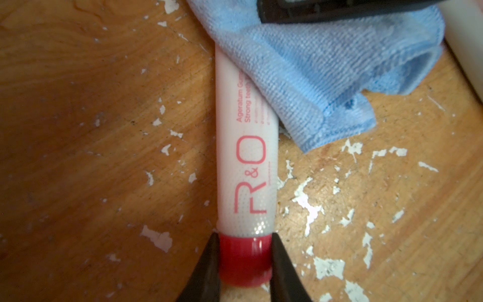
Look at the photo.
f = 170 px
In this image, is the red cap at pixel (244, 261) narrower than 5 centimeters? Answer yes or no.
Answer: yes
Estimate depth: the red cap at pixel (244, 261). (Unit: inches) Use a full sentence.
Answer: The range from the camera to the red cap at pixel (244, 261) is 3.1 inches.
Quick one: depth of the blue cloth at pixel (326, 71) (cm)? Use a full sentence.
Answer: The distance from the camera to the blue cloth at pixel (326, 71) is 8.8 centimeters.
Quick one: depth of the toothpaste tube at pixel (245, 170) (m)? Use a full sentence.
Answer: The toothpaste tube at pixel (245, 170) appears at a camera distance of 0.084 meters.
